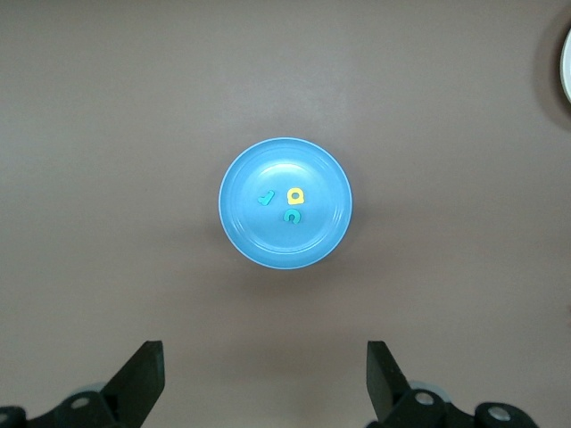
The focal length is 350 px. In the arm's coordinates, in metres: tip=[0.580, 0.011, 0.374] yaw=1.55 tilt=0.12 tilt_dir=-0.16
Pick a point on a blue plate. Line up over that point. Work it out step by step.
Blue plate: pixel (284, 198)
Where the gripper would land: (285, 207)
Error right in the image ≈ -0.001 m
Error up in the image ≈ 0.015 m
Image right, in the arm's axes = (cos(yaw), sin(yaw)) = (cos(1.55), sin(1.55)) = (0.021, 1.000)
Image up, in the arm's axes = (-sin(yaw), cos(yaw)) = (-1.000, 0.021)
Move = error right × image right + error up × image up = -0.001 × (0.021, 1.000) + 0.015 × (-1.000, 0.021) = (-0.015, -0.001) m
New position = tip + move = (0.580, 0.011) + (-0.015, -0.001) = (0.565, 0.010) m
Distance to move = √((-0.015)² + (-0.001)²) = 0.015 m
Already lined up (within 0.02 m)? 0.015 < 0.02, so yes
